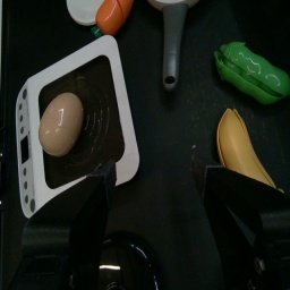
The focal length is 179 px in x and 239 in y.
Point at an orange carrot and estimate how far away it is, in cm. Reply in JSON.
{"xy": [114, 11], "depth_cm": 24.2}
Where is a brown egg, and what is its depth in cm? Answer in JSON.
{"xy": [60, 122], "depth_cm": 19.8}
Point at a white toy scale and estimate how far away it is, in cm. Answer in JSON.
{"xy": [47, 86], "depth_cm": 24.5}
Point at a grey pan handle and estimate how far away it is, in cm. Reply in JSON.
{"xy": [172, 51], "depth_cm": 21.4}
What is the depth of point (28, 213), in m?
0.232
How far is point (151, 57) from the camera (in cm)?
25.1
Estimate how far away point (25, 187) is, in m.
0.243
